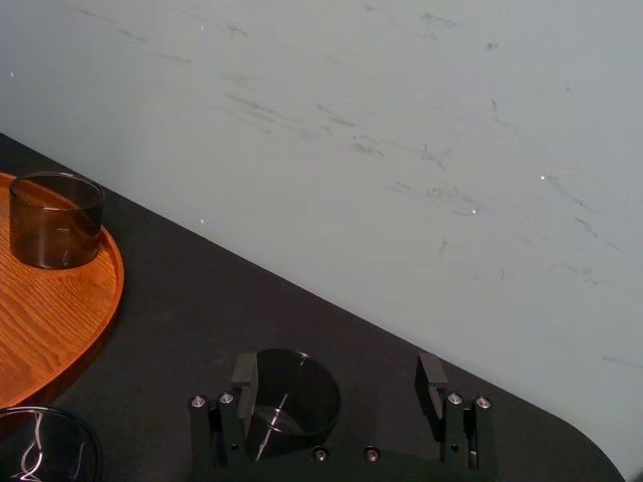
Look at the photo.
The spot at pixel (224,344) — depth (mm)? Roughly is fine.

333

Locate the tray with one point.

(60,312)

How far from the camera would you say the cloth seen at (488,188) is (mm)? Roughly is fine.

Not in view

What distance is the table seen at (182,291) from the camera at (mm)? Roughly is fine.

372

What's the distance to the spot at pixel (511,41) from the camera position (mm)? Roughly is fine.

323

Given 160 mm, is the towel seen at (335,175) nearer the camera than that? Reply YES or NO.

Towel not visible

